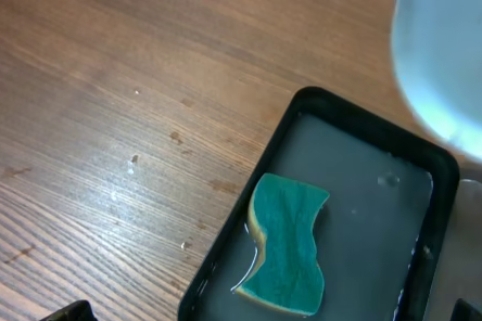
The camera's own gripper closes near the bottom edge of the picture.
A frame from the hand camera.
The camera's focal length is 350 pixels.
would 0.1 meters of forward travel leave the gripper short of the wet plate seen at 388,176
True or false?
Answer: true
distance from fingertips to the green sponge seen at 281,284 in m?
Answer: approximately 0.203 meters
How far left or right of the fingertips is the wet plate seen at 388,176 in m?
Answer: 0.123 meters right
